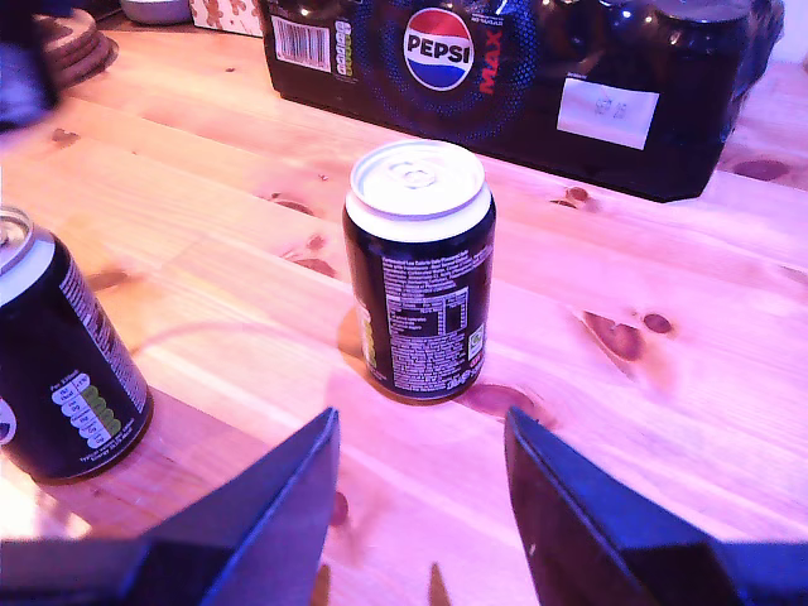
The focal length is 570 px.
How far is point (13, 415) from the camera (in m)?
0.224
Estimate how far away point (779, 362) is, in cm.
29.7
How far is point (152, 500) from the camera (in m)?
0.257
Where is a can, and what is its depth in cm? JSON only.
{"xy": [419, 215], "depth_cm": 21.1}
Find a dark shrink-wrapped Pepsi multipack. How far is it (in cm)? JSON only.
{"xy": [612, 94], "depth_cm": 37.1}
